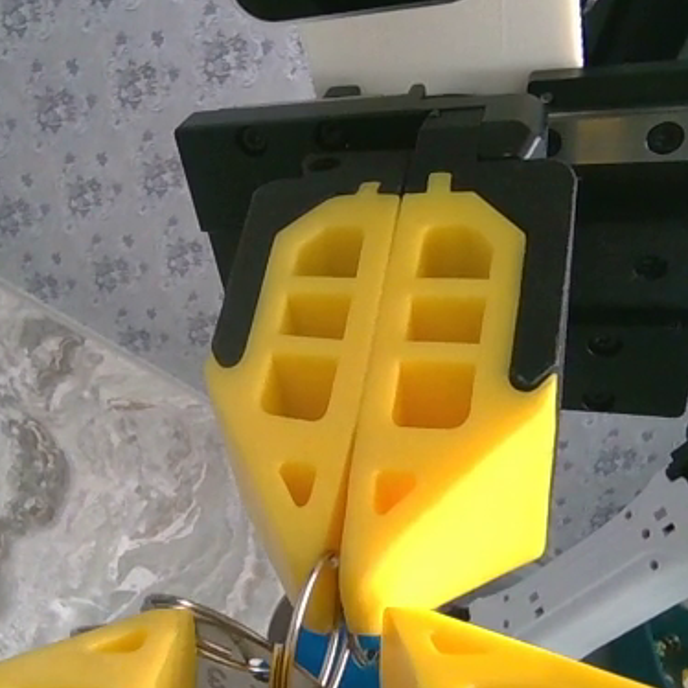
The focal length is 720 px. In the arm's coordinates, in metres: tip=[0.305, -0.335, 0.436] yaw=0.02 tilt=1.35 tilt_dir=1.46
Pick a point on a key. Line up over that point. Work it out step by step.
Key: at (324, 652)
Going straight down, the gripper lands at: (287, 648)
Gap right in the picture ≈ 0.009 m
Gap up in the picture ≈ 0.005 m
Picture right, in the arm's axes = (cos(yaw), sin(yaw)) = (cos(0.02), sin(0.02)) = (1.000, 0.020)
Picture up, in the arm's axes = (-sin(yaw), cos(yaw)) = (-0.020, 1.000)
Move = gap right × picture right + gap up × picture up = 0.009 × (1.000, 0.020) + 0.005 × (-0.020, 1.000) = (0.009, 0.005) m
Target = tip + move = (0.305, -0.335) + (0.009, 0.005) = (0.314, -0.330) m
Distance to move = √(0.009² + 0.005²) = 0.010 m
Lined up to begin with (within 0.02 m)? 0.010 < 0.02, so yes
